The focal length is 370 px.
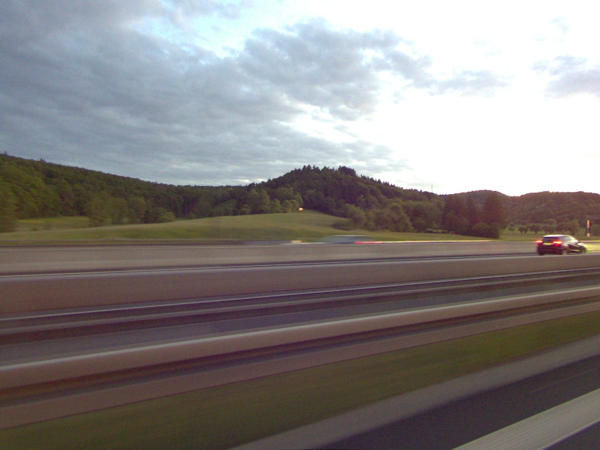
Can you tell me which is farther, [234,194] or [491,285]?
[491,285]

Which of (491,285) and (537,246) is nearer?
(491,285)

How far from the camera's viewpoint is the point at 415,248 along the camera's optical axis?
79.6 feet

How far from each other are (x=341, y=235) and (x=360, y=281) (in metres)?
70.7

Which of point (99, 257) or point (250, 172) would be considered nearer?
point (250, 172)

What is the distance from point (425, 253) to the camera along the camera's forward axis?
2448 centimetres

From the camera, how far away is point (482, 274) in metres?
3.98

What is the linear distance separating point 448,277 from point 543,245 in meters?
25.2

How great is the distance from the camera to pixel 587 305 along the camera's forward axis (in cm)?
458

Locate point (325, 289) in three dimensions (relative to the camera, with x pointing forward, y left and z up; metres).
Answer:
(3.22, -0.22, -0.54)

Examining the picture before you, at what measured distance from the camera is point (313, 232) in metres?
71.5

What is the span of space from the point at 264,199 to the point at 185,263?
1345cm

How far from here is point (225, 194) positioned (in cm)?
543

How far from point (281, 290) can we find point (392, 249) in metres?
21.4

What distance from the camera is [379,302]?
6.57 m

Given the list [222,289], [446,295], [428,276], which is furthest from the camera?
[446,295]

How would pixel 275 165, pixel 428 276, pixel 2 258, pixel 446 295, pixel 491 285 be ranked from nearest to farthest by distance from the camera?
pixel 428 276, pixel 275 165, pixel 446 295, pixel 491 285, pixel 2 258

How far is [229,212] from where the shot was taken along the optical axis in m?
5.35

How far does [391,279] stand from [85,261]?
15853 millimetres

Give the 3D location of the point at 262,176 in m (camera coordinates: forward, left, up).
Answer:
(5.25, 0.52, 0.66)

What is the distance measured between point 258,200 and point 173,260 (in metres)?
13.4

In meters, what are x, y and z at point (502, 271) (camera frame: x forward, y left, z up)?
(4.16, -2.37, -0.52)

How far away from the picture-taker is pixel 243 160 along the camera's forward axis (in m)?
5.26
